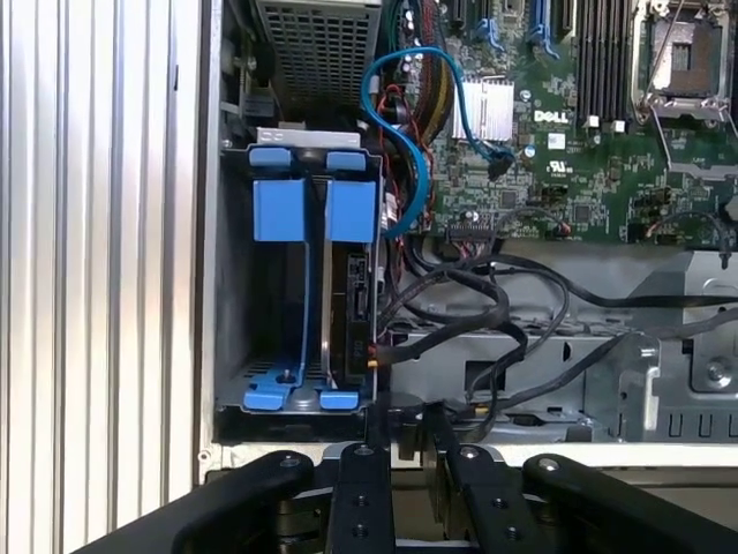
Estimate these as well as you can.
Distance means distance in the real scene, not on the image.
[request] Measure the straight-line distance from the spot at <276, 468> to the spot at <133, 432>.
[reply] 28.9 cm
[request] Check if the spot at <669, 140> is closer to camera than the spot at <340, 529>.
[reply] no
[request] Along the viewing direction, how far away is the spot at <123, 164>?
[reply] 33.0 cm
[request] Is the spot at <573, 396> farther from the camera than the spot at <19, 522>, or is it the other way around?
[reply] the spot at <19, 522>
